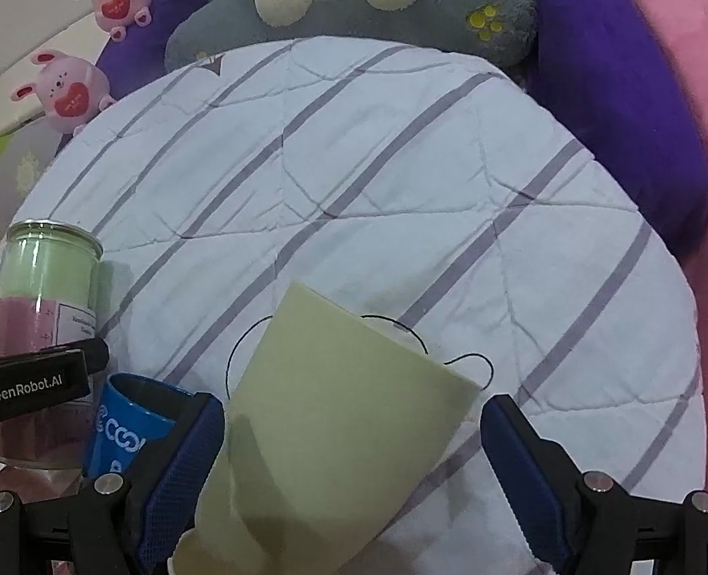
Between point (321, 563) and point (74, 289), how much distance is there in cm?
18.2

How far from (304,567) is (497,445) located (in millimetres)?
80

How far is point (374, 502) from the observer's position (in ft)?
0.385

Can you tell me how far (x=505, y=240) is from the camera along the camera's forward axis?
0.185 meters

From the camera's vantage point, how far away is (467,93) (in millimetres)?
214

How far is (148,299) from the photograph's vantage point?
0.223m

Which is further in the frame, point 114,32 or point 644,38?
point 114,32

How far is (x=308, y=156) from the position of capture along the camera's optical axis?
22.3cm

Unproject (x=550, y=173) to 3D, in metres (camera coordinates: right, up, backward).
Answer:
(0.101, 0.059, -0.189)

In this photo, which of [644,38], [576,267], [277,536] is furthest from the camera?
[644,38]

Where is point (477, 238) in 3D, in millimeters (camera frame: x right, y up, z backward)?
(58, 23, -188)

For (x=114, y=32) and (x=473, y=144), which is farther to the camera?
(x=114, y=32)

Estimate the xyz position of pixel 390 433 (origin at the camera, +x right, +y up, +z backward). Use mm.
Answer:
(11, -42, -114)

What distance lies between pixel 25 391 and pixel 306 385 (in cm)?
10.9

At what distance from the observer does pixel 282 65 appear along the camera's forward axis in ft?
0.824

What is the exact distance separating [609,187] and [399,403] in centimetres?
16.5

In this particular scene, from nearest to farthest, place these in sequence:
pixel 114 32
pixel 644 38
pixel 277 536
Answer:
pixel 277 536 < pixel 644 38 < pixel 114 32

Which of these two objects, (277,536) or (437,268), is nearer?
(277,536)

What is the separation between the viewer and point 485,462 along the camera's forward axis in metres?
0.161

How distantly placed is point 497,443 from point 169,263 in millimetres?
202

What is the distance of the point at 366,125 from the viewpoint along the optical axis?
0.220 meters

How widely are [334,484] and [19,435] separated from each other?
0.163 metres

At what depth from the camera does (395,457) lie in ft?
0.379
